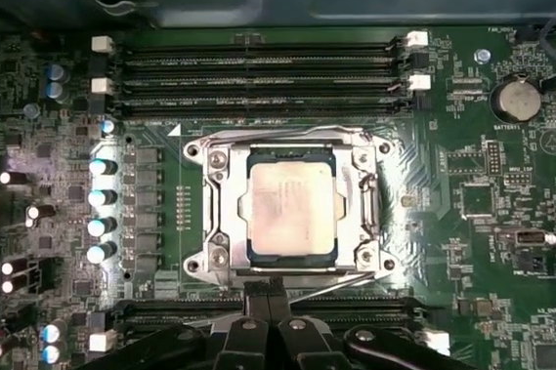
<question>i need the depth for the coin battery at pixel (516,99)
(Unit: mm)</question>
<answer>roughly 187 mm</answer>
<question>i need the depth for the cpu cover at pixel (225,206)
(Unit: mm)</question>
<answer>roughly 183 mm</answer>
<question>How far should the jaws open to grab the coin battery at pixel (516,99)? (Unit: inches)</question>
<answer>roughly 0.9 in</answer>
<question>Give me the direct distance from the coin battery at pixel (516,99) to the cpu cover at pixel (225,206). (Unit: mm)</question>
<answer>roughly 150 mm</answer>
